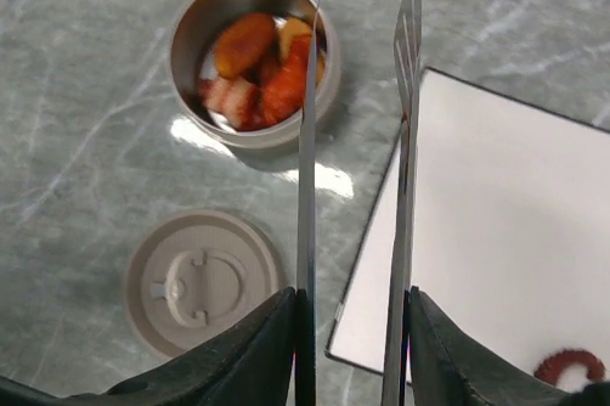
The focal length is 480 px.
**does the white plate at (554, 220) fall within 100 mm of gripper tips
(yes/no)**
no

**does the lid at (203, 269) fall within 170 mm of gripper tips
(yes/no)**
no

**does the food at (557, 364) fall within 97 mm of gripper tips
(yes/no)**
no

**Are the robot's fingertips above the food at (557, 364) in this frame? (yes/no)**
yes

